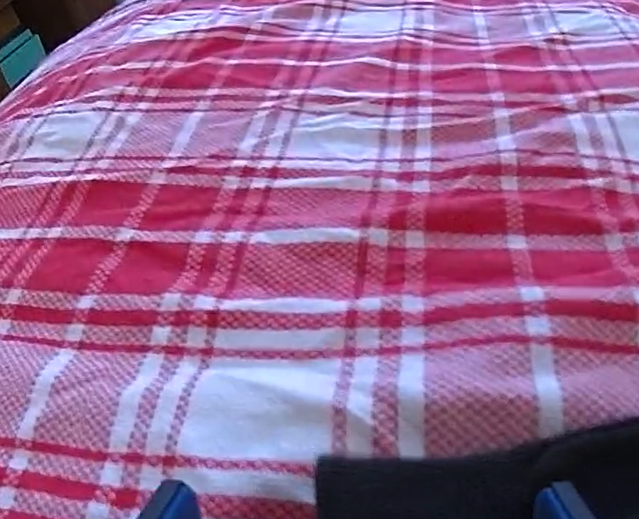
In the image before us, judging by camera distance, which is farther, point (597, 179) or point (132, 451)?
point (597, 179)

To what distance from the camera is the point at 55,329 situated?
0.184 meters

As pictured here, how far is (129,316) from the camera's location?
184mm

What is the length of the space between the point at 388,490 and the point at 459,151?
16.5 cm

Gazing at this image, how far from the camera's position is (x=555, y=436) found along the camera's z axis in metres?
0.123

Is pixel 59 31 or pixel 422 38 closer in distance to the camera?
pixel 422 38

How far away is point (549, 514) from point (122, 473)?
0.113 m

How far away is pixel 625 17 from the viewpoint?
0.355 meters

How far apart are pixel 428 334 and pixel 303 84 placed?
0.196m

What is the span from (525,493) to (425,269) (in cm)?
9.1

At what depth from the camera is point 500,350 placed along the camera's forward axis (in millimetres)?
153

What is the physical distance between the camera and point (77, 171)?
0.859 feet

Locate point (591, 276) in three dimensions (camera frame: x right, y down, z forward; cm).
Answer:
(9.4, 0.4, 17.1)

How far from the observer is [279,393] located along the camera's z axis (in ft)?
0.500

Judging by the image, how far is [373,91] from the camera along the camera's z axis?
0.288 m

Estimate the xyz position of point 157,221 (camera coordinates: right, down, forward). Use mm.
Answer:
(-70, -18, 225)

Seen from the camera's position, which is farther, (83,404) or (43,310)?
(43,310)
